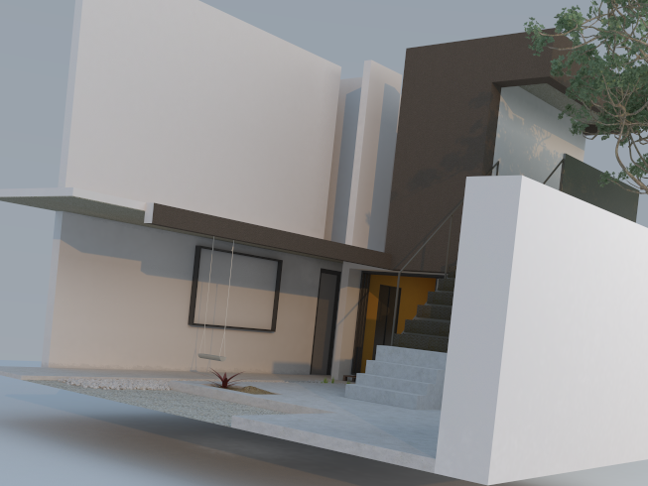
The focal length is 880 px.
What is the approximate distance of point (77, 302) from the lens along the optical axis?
1257 centimetres

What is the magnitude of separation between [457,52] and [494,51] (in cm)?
69

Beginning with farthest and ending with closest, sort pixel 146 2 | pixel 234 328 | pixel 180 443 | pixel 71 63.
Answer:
pixel 234 328
pixel 146 2
pixel 71 63
pixel 180 443

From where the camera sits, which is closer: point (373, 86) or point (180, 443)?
point (180, 443)

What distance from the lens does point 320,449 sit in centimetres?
1163

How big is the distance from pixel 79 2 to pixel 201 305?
482cm

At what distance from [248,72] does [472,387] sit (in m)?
9.58

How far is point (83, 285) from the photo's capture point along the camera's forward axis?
1264 centimetres

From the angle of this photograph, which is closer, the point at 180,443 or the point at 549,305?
the point at 549,305

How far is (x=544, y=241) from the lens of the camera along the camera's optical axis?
6.99 metres

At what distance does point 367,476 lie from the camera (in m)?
9.92

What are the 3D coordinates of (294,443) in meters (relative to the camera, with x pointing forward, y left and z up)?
(11.95, 0.42, -2.78)

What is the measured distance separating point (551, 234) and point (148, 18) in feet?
27.6

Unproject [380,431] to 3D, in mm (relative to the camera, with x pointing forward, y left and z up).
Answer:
(8180, -538, -1791)

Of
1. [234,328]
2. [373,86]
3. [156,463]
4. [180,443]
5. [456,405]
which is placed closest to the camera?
[456,405]

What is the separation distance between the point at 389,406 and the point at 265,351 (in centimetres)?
492

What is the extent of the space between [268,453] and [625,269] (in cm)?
501

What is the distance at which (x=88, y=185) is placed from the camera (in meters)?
12.7

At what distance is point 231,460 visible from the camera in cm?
1009

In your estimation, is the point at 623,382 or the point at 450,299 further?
the point at 450,299

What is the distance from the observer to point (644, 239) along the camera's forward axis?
8635 millimetres

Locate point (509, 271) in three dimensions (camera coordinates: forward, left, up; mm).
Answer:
(6612, -1402, -214)

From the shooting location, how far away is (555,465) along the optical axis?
7.34 m
